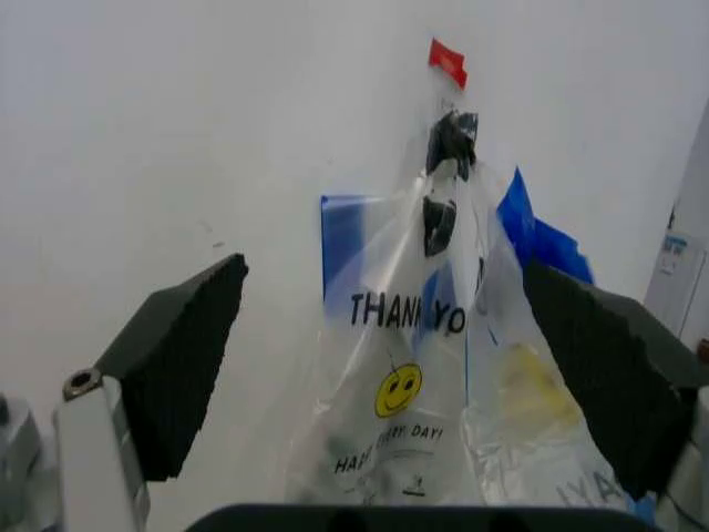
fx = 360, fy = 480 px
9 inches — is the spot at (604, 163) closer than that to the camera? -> no
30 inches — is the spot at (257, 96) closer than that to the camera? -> yes
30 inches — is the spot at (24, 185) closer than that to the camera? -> yes
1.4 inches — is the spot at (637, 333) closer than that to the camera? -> no
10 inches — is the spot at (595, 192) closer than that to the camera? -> no
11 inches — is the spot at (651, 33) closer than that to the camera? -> no
